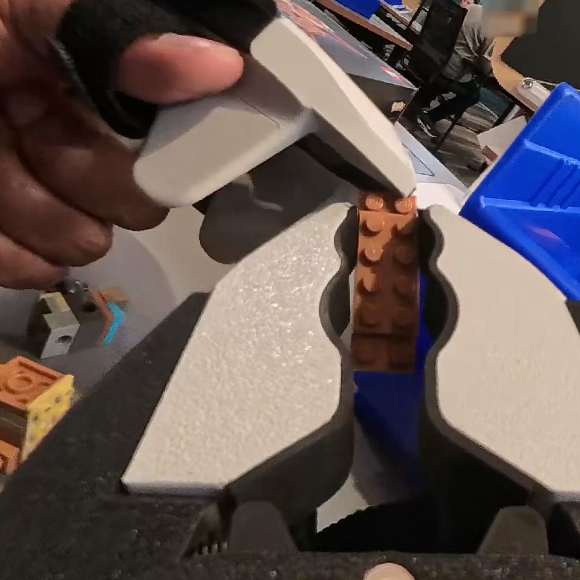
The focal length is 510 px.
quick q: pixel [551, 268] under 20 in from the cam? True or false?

True.

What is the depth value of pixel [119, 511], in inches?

2.7 in.

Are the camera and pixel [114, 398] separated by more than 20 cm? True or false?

False.

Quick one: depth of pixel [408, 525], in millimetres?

212 mm.

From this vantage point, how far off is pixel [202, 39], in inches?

5.0 in.

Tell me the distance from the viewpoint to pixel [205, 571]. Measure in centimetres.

5.7 cm.

